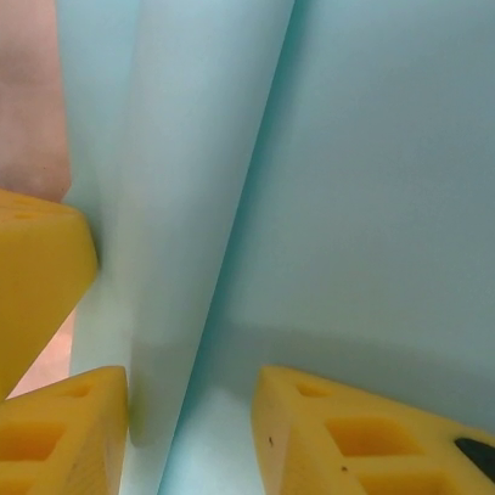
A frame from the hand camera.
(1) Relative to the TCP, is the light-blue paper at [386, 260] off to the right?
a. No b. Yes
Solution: b
